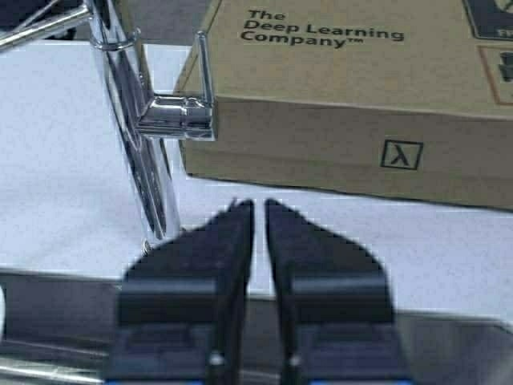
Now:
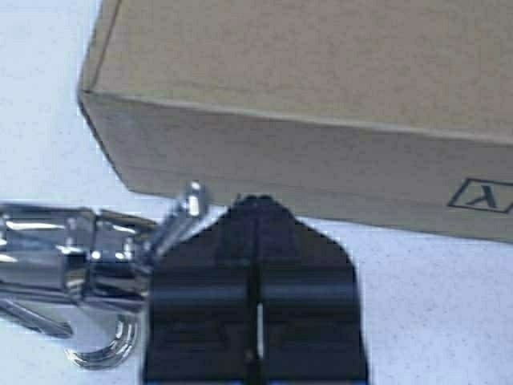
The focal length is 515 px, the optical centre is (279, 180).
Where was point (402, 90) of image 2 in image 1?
[344, 90]
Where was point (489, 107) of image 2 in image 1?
[390, 96]
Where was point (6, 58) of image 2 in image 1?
hidden
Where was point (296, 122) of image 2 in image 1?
[287, 102]
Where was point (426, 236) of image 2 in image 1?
[375, 200]
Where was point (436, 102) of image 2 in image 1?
[362, 94]
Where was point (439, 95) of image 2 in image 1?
[364, 92]
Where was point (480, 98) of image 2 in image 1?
[386, 93]
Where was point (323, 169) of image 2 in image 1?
[304, 140]
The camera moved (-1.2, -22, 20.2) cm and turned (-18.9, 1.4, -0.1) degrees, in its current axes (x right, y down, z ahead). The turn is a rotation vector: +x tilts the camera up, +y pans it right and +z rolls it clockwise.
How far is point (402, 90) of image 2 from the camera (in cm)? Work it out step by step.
Match in image 1: (344, 90)
Lens distortion: small
Corrected for the turn = (344, 90) rotated by (18.9, -1.4, 0.1) degrees = (339, -103)
Disparity in y = -103 − 90 = -193 px
Pixels from centre = -103 − 180 = -283 px
Depth = (focal length × move down − pixels from centre × move ahead) ÷ disparity = (515 × (-22) − (-283) × 20.2) ÷ (-193) = (-11330 − (-5716.6)) ÷ (-193) = -5613.4 ÷ (-193) = 29.1 cm
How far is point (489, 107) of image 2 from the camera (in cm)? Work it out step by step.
Match in image 1: (390, 96)
Lens distortion: small
Corrected for the turn = (390, 96) rotated by (18.9, -1.4, 0.1) degrees = (389, -94)
Disparity in y = -94 − 107 = -201 px
Pixels from centre = -94 − 180 = -274 px
Depth = (focal length × move down − pixels from centre × move ahead) ÷ disparity = (515 × (-22) − (-274) × 20.2) ÷ (-201) = (-11330 − (-5534.8)) ÷ (-201) = -5795.2 ÷ (-201) = 28.8 cm
